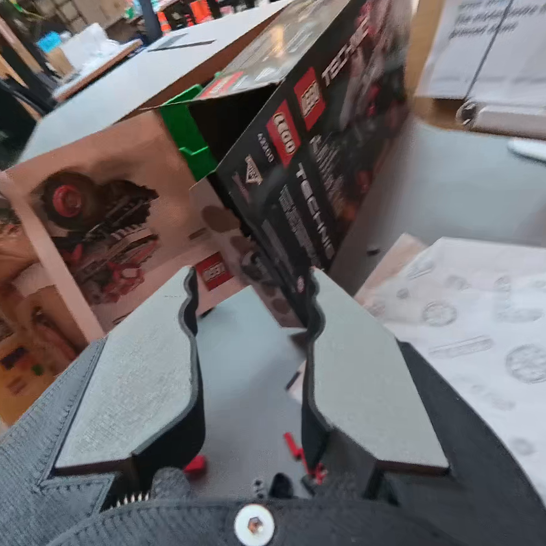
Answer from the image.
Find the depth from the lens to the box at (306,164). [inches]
I'd say 9.6 inches.
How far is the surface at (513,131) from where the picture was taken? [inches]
Depth: 8.2 inches.
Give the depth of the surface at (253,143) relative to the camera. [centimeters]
The depth is 19.5 centimeters.
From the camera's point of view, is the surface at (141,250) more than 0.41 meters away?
nope
